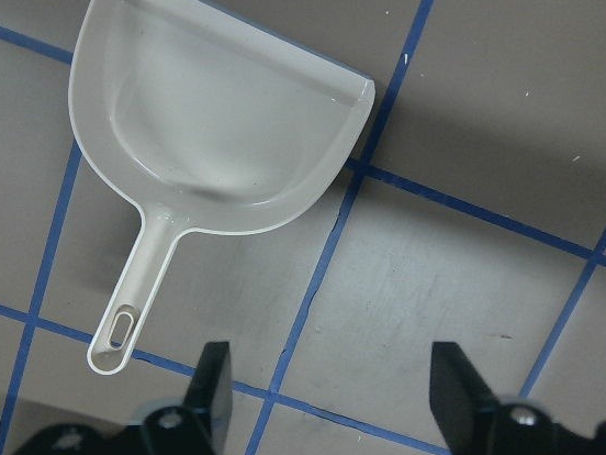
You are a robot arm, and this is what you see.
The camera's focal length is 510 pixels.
Let me know the depth of the spot at pixel <76, 51>. In metres, please. About 0.387 m from the camera.
Along the viewing direction, how far away is the spot at pixel <178, 336>, in metres? Roughly 0.482 m from the viewpoint.
How long would a straight line from the spot at pixel <408, 434> to the spot at pixel <449, 286> be, in metres? I get 0.160 m.
The spot at pixel <449, 286> is how far from the camera, in metres? The spot at pixel <449, 286> sits about 0.479 m away.
How long would a straight line from the spot at pixel <178, 336> to the spot at pixel <316, 111> be, in metres? Best guess: 0.243 m.
Given 0.3 m, is the spot at pixel <188, 159> nearer the camera than that? Nope
Which one is deeper in the image, the spot at pixel <316, 111> or the spot at pixel <408, 434>? It would be the spot at pixel <408, 434>.
